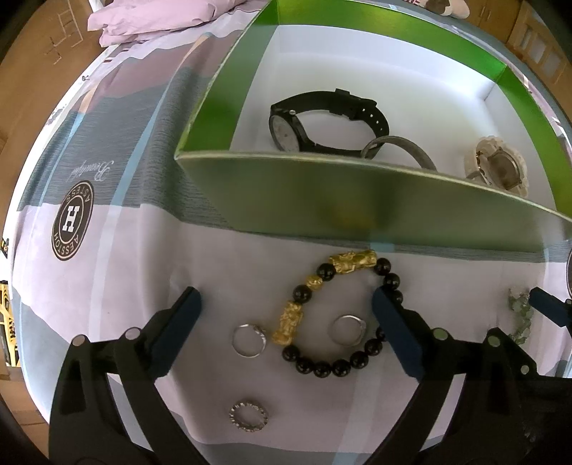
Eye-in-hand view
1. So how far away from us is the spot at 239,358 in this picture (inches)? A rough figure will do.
4 inches.
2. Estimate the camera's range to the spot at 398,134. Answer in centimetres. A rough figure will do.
14 centimetres.
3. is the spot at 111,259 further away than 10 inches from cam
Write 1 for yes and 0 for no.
0
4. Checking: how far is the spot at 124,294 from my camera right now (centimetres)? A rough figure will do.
12 centimetres.
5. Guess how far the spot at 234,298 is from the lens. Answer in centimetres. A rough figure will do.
11 centimetres.
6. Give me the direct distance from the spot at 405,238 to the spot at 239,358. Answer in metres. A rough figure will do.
0.11 metres.
